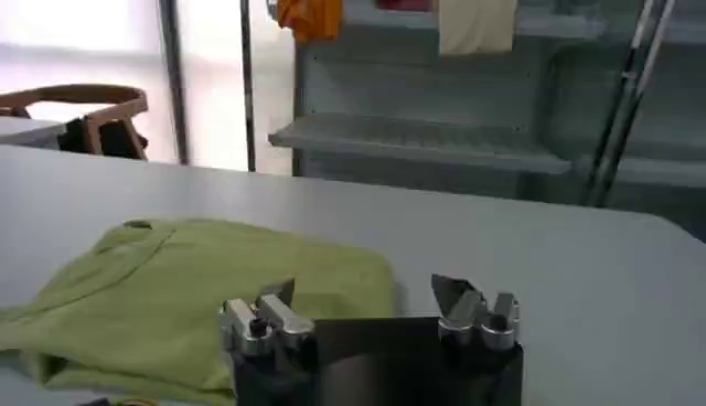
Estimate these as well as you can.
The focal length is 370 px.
What is the depth value of pixel (290,142)?
Answer:
That's 44.4 inches.
Depth comparison between the folded T-shirt @ (186,292) and pixel (173,125): which is farther?
Answer:
Pixel (173,125) is farther.
What depth does the camera see pixel (163,255) at?
Answer:
It's 11.9 inches away.
